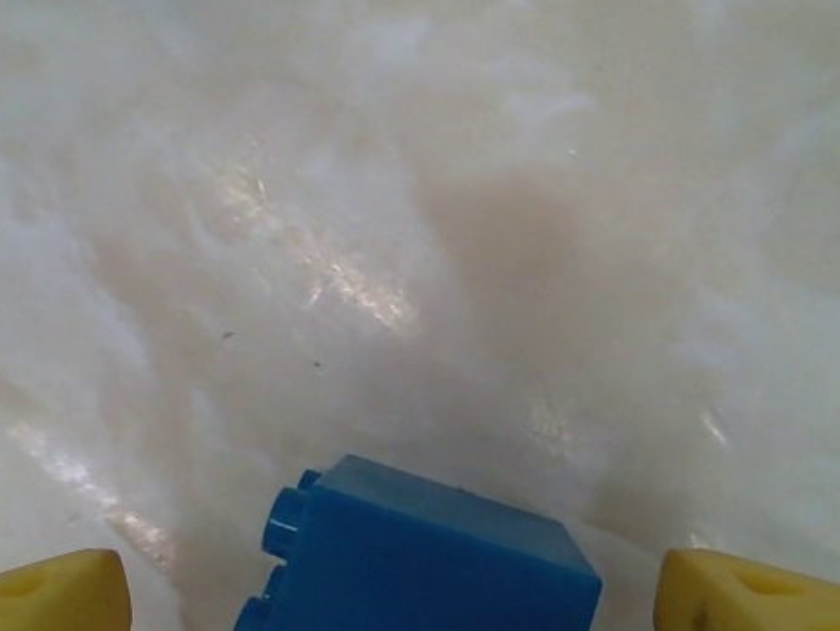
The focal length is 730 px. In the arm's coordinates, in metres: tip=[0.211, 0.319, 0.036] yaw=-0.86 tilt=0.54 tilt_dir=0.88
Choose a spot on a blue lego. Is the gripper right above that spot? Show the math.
Blue lego: pixel (416, 626)
Going straight down, the gripper lands at: (393, 586)
Error right in the picture ≈ 0.003 m
Error up in the picture ≈ -0.004 m
Picture right, in the arm's axes = (cos(yaw), sin(yaw)) = (cos(-0.86), sin(-0.86)) = (0.652, -0.758)
Picture up, in the arm's axes = (-sin(yaw), cos(yaw)) = (0.758, 0.652)
Move = error right × picture right + error up × picture up = 0.003 × (0.652, -0.758) + (-0.004) × (0.758, 0.652) = (-0.001, -0.005) m
New position = tip + move = (0.211, 0.319) + (-0.001, -0.005) = (0.210, 0.314) m
Distance to move = √((-0.001)² + (-0.005)²) = 0.005 m
Lined up (within 0.02 m)? 0.005 < 0.02, so yes
